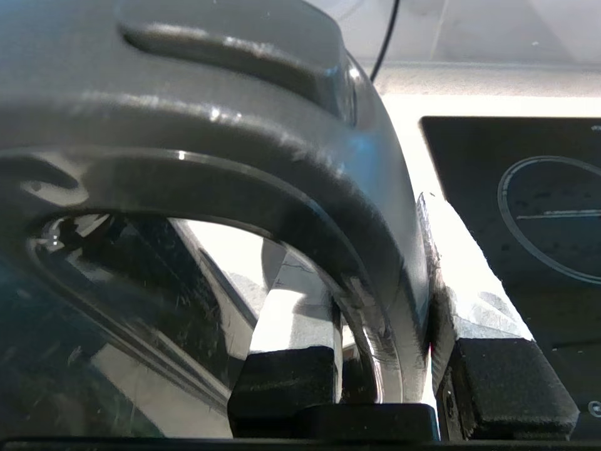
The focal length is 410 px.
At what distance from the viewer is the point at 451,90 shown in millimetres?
583

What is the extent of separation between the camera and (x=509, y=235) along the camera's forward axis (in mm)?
449

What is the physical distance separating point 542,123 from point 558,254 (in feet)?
0.812

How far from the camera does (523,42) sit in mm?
534

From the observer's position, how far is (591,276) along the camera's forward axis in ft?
1.358

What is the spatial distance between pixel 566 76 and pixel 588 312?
388 millimetres

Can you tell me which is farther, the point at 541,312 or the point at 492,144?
the point at 492,144

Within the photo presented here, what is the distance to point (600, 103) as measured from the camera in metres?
0.609

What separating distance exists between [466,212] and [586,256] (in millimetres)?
142

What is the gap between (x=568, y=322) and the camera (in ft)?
1.247

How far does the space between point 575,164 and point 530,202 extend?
11.5cm

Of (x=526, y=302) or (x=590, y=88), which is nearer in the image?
(x=526, y=302)

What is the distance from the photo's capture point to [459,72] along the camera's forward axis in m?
0.562

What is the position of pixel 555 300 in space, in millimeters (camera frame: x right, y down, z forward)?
(265, 78, 395)

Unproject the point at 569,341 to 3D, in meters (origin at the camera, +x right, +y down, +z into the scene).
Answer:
(0.261, 0.113, 0.367)

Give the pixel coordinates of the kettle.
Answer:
(146, 144)

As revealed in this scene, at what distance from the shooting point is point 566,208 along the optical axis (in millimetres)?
477
